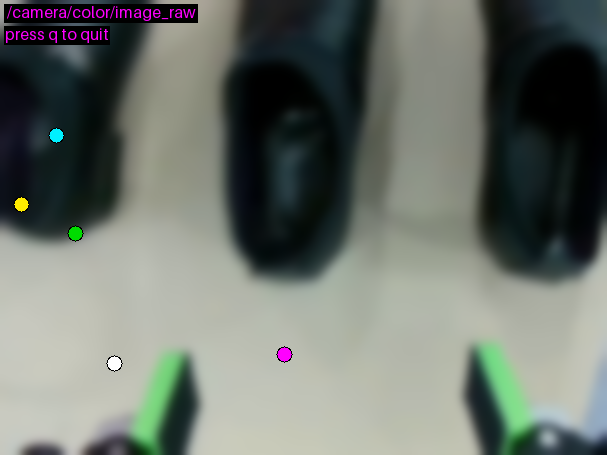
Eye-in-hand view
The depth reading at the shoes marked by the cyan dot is 0.291 m.
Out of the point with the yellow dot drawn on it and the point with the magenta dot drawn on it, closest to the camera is the point with the yellow dot drawn on it.
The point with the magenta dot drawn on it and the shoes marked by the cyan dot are 0.218 m apart.
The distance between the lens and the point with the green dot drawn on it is 0.335 m.
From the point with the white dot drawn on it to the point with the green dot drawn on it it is 0.123 m.
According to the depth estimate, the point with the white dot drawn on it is 0.395 m from the camera.
